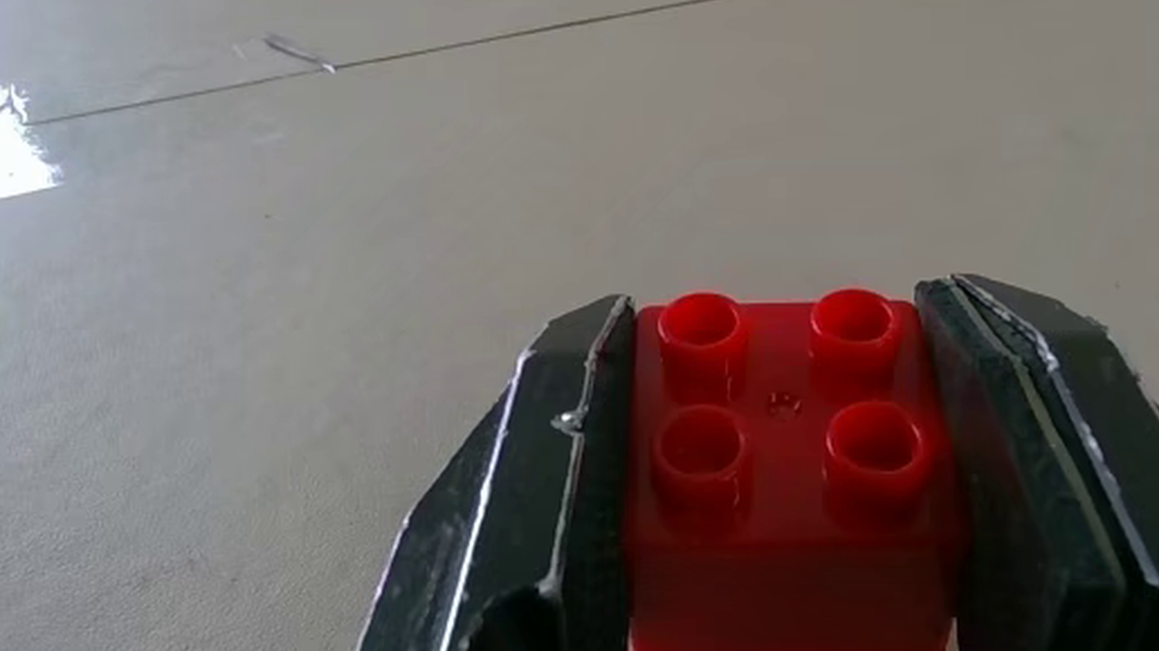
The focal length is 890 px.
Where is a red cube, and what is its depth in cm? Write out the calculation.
Position in the image: (787, 503)
Edges: (628, 521), (960, 511)
Apparent size = √((960 − 628)² + (521 − 511)²) = 332 px
True size ≈ 2.8 cm
Depth = focal length × true size ÷ apparent size = 890 × 2.8 ÷ 332 = 7.5 cm
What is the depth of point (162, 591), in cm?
10.9
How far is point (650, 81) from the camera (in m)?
0.214
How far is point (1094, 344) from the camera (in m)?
0.071
